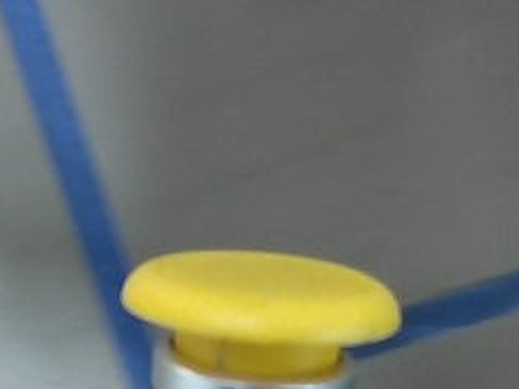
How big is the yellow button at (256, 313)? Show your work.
Actual size ≈ 3.9 cm
Edges: (123, 304), (398, 324)
Size in the image = √((398 − 123)² + (324 − 304)²) = 276 px
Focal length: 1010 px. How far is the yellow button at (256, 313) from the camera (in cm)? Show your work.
Depth = focal length × actual size ÷ size in the image = 1010 × 3.9 ÷ 276 = 14.3 cm
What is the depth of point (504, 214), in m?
0.249
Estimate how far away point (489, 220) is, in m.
0.249
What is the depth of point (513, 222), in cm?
24.9
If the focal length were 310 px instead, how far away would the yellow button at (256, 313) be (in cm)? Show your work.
Depth = focal length × actual size ÷ size in the image = 310 × 3.9 ÷ 276 = 4.4 cm
